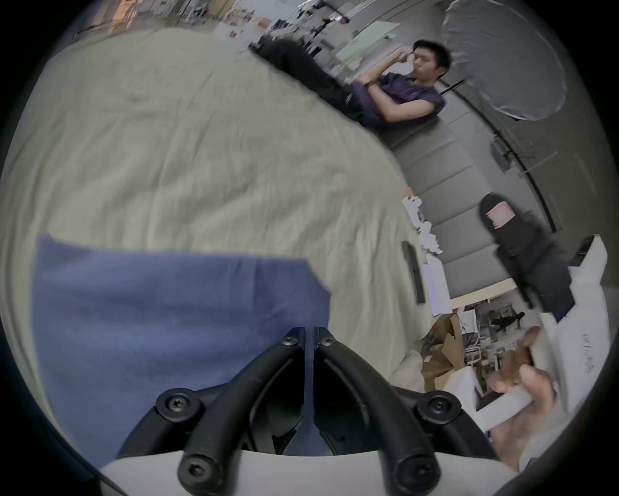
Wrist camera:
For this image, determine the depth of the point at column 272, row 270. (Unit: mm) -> It's 171 mm away.
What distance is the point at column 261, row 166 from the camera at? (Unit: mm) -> Close to 216 mm.
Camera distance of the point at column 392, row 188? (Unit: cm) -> Approximately 56.4 cm.
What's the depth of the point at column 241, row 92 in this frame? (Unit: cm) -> Somewhere near 25.2 cm.
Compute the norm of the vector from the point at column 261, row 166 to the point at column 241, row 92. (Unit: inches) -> About 8.2 in, straight-line.
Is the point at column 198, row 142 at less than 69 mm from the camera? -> No.
